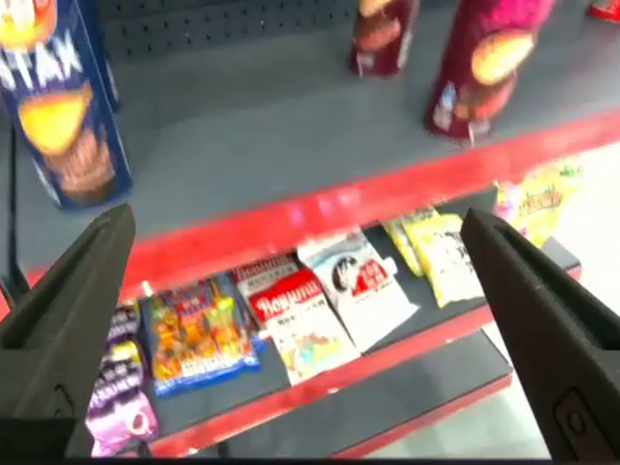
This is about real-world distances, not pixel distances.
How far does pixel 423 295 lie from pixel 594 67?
425 mm

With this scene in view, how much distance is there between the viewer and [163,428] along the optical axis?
588mm

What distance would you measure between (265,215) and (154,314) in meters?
0.432

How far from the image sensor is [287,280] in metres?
0.734

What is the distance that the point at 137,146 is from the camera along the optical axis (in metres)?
0.378

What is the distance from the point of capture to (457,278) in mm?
801

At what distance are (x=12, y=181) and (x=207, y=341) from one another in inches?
15.39

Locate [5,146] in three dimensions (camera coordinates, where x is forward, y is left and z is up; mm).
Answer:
(373, 290, 82)

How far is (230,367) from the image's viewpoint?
2.081ft

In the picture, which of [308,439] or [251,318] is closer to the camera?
[251,318]

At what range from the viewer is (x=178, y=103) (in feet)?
1.425

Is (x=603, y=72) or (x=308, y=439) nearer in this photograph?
(x=603, y=72)

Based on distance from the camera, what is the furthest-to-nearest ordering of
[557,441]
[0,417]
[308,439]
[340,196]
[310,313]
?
[308,439] > [310,313] > [340,196] > [557,441] > [0,417]

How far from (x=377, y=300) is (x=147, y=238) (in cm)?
51.3

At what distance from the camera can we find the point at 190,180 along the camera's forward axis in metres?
0.349

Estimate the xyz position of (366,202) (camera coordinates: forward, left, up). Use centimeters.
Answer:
(37.2, -4.8, 2.6)

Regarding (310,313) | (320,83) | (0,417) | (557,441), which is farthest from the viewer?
(310,313)

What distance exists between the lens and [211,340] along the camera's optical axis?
65.5 centimetres

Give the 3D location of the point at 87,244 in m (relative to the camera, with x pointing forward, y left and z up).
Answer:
(0.098, 0.055, -0.003)

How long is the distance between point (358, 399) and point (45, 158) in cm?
95.9

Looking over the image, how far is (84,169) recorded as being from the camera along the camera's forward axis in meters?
0.285

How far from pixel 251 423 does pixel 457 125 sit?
51.1 centimetres

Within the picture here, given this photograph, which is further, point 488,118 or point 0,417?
point 488,118
